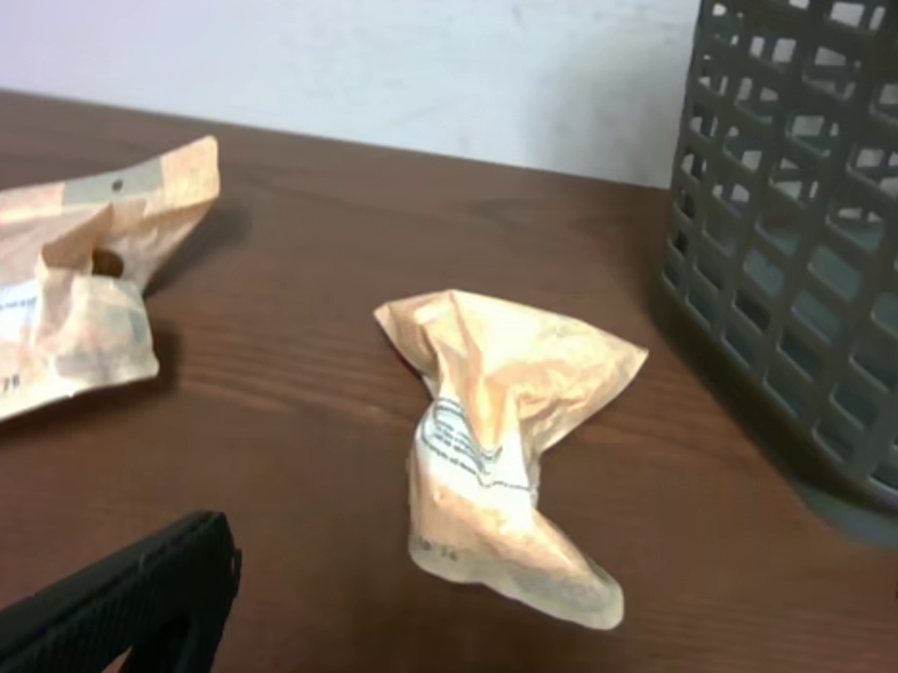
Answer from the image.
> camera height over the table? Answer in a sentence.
The camera is at 23.2 centimetres.
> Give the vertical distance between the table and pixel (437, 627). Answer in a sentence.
It's 0.0 centimetres up.
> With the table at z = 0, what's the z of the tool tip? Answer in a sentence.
The tips are 14.9 centimetres up.
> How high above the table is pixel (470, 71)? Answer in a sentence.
It's 8.0 centimetres up.
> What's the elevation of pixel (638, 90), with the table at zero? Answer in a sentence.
It's 8.7 centimetres up.
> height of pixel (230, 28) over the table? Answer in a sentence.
Its height is 8.5 centimetres.
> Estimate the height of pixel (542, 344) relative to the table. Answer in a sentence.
Its height is 3.6 centimetres.
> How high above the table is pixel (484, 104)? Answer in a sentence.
It's 5.3 centimetres up.
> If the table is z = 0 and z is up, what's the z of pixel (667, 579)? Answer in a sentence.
Its height is 0.0 centimetres.
